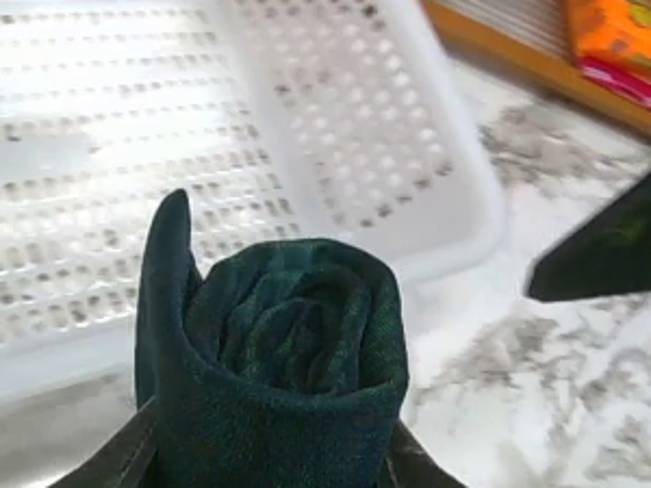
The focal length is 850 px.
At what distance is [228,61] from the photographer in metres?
0.503

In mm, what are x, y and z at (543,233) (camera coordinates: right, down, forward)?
(148, -7, 583)

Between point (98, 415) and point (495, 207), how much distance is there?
0.677ft

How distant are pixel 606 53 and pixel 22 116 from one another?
16.85 inches

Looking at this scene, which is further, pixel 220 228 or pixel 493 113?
pixel 493 113

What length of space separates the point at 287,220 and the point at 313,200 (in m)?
0.019

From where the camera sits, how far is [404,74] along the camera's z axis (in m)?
0.439

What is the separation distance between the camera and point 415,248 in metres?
0.425

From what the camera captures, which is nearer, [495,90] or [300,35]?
[300,35]

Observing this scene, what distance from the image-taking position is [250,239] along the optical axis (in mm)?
453

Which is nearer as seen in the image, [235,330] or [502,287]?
[235,330]

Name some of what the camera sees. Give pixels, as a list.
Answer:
- tie (267, 411)

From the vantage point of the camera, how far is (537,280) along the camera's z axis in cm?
23.6

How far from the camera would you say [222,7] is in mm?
512

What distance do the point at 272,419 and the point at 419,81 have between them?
35.4 cm

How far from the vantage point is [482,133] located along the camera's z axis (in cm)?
59.6

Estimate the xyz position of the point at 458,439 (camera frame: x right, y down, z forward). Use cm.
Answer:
(7.4, 10.9, 46.9)

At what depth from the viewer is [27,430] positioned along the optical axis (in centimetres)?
35.6
